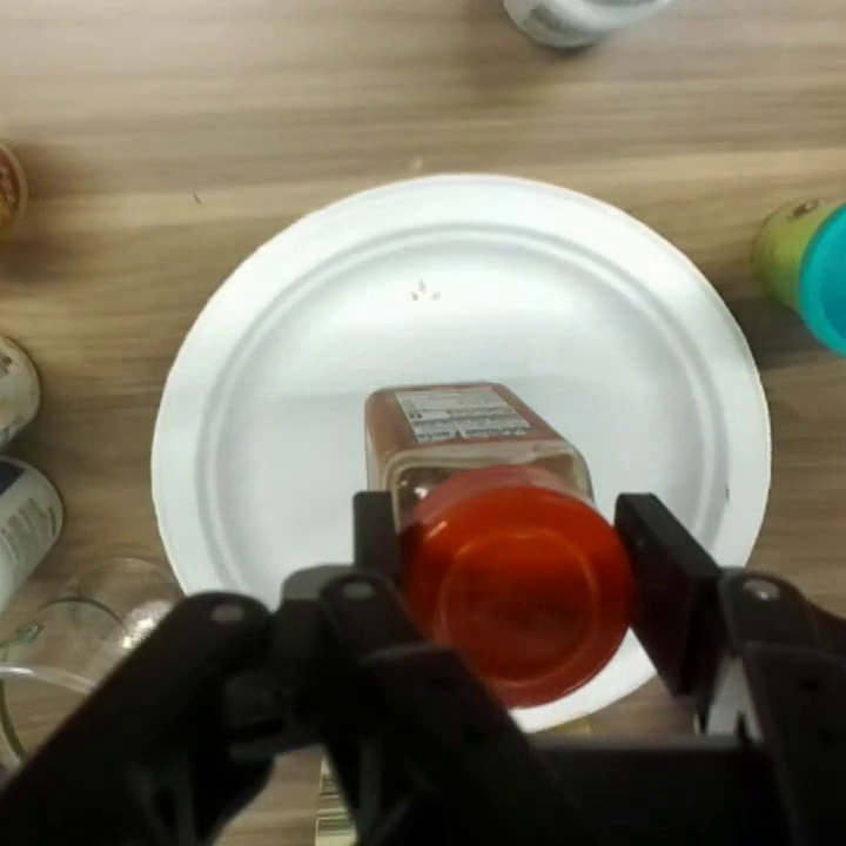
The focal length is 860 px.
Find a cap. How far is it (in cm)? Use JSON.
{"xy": [518, 604], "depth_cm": 15.0}
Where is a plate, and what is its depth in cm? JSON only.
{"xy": [289, 389], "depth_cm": 31.6}
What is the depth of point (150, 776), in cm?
9.0
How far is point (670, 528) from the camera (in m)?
0.15
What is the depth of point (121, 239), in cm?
30.2
